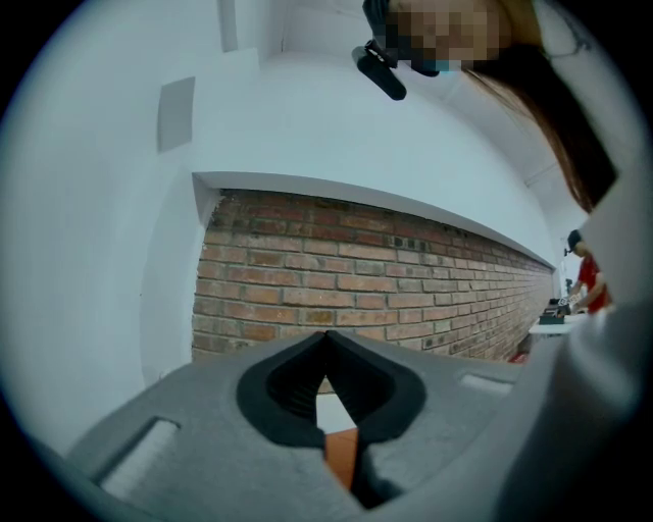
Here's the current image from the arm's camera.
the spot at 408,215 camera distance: 25.2 inches.
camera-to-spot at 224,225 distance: 18.9 inches.
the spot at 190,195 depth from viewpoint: 14.3 inches.
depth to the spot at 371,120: 21.4 inches.
